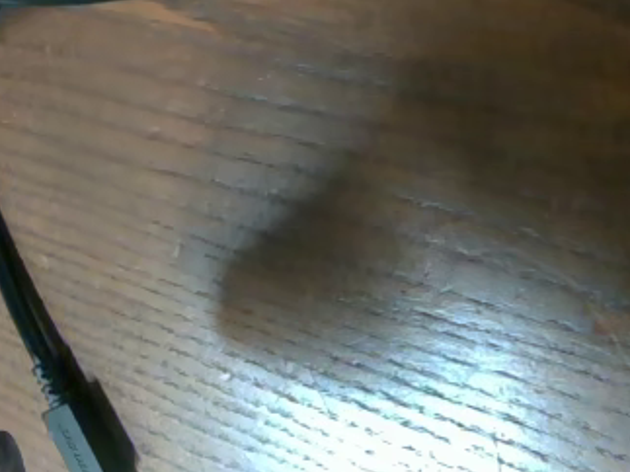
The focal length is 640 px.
1. Check which of pixel 78,303 and pixel 433,67 is farther from the camera.
Pixel 78,303
2. how far away is pixel 424,295 from the camera in this shot
No need to be exact.
4 in
3. Checking: how far is pixel 408,367 from my camera right now? No need to be exact.
4 in
4. Need depth of pixel 420,350 from the camera. No need to be exact.
4 in
5. Who's closer to the camera, pixel 160,344 or pixel 338,28?
Pixel 338,28
6. What's the spatial distance between pixel 420,350 and pixel 78,303? No need to be exact.
3 in
